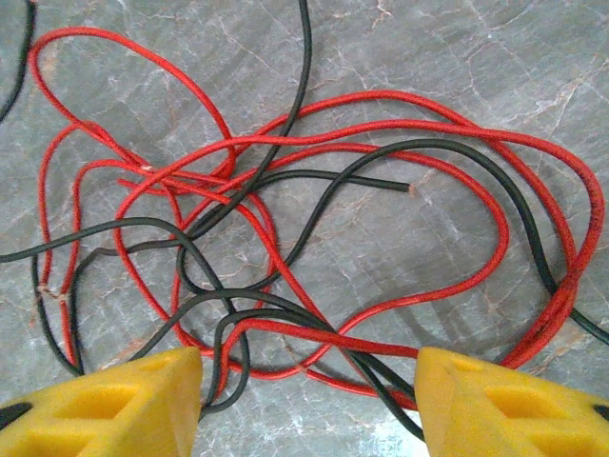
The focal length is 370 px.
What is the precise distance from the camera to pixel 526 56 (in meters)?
0.127

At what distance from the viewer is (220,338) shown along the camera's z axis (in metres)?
0.148

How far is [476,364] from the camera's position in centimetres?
8.0

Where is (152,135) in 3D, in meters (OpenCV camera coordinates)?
(-0.078, -0.045, 0.186)

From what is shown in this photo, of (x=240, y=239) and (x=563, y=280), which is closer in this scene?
(x=563, y=280)

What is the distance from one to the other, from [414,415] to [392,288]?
4.6 centimetres

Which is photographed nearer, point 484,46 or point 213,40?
point 484,46

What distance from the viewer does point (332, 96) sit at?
152 millimetres

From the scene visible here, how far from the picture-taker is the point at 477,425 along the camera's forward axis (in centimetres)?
6.2

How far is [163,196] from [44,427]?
5.45 inches

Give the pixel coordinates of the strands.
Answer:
(181, 178)

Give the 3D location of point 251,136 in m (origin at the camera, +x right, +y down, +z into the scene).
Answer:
(-0.022, -0.035, 0.146)

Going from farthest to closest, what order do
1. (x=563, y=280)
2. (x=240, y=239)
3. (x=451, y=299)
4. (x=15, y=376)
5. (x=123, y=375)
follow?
(x=15, y=376)
(x=240, y=239)
(x=451, y=299)
(x=563, y=280)
(x=123, y=375)

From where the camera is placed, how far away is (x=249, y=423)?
16.9 centimetres

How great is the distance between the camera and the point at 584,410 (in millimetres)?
62

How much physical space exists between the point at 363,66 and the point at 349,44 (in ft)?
0.036

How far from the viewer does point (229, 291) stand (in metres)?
0.129
